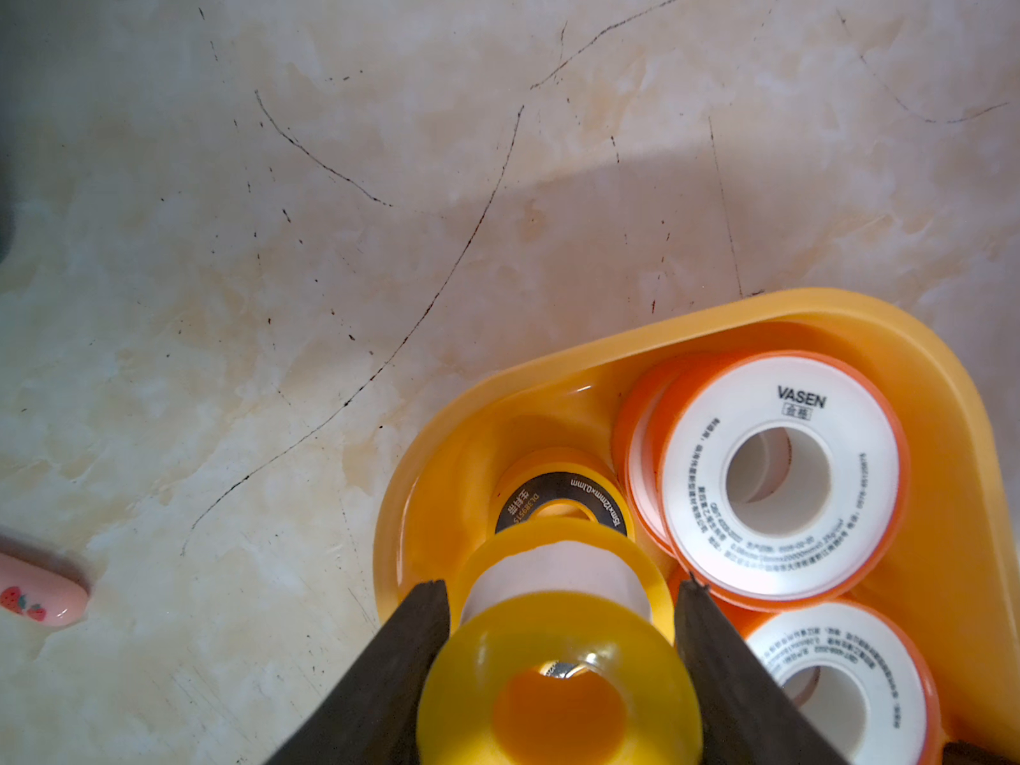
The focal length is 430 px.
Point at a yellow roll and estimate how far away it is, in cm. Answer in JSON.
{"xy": [497, 713], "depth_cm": 7.4}
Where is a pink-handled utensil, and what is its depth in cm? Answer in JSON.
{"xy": [51, 598], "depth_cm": 15.6}
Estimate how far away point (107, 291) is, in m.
0.160
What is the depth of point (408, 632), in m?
0.076
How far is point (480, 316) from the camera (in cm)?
16.4
